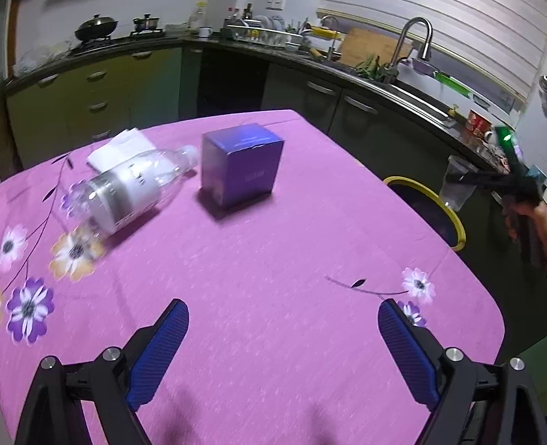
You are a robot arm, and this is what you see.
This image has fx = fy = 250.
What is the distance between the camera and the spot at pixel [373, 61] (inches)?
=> 39.8 inches.
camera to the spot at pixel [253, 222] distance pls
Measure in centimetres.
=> 27.7 centimetres.
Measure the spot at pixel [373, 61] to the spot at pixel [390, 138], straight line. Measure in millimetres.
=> 588 millimetres.
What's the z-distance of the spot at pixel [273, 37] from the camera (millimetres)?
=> 1167 millimetres.
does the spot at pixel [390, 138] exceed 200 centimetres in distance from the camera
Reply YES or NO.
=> NO.
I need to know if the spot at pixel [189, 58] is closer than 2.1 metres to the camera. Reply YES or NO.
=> YES.
